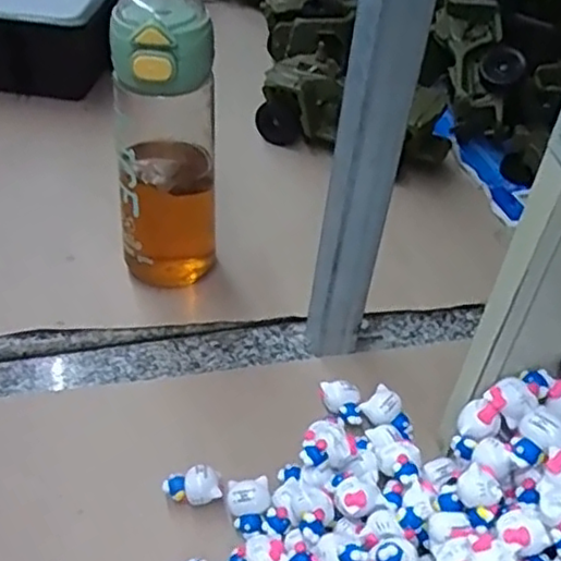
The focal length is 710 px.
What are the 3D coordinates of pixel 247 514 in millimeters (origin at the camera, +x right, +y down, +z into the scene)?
(-19, 137, 405)

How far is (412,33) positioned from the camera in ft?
1.255

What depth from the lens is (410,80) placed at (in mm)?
398

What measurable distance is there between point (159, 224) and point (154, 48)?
0.144m

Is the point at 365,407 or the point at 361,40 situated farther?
the point at 365,407

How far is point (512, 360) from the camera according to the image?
16.05 inches

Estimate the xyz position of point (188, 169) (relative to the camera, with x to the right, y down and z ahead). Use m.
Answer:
(-0.067, -0.081, 0.518)

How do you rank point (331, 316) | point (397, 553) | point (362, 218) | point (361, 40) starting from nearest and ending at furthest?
1. point (397, 553)
2. point (361, 40)
3. point (362, 218)
4. point (331, 316)

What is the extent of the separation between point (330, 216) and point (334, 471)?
0.161 metres

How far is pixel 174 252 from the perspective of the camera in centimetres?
57.1

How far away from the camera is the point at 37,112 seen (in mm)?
823

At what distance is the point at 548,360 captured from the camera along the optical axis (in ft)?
1.355

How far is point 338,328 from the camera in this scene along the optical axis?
1.684 ft

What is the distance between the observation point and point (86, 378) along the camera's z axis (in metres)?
0.496

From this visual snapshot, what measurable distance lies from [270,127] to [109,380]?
37.0 cm

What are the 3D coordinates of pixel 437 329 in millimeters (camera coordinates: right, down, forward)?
(123, 39, 564)

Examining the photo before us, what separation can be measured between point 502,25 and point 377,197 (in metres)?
0.421

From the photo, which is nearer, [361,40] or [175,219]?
[361,40]

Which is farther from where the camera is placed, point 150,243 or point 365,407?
point 150,243

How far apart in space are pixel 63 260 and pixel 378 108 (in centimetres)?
92.8

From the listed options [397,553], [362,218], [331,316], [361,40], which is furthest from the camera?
[331,316]

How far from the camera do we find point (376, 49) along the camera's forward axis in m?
0.384

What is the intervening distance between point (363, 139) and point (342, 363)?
0.184 meters
